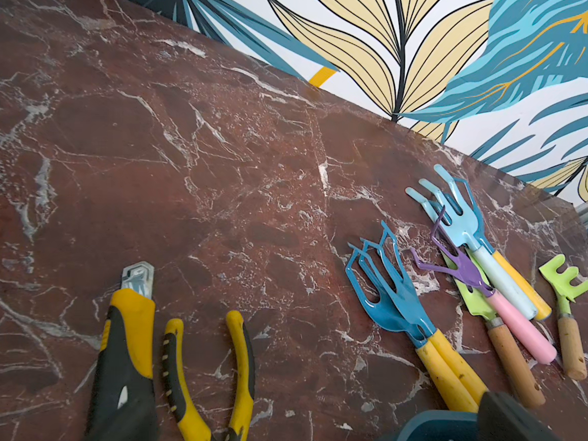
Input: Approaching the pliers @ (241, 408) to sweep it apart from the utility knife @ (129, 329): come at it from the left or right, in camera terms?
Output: left
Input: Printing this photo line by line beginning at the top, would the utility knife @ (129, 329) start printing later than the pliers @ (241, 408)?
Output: no
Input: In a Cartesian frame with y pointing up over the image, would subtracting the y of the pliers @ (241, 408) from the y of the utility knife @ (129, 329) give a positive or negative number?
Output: positive
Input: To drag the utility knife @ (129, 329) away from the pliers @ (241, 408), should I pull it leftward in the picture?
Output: yes
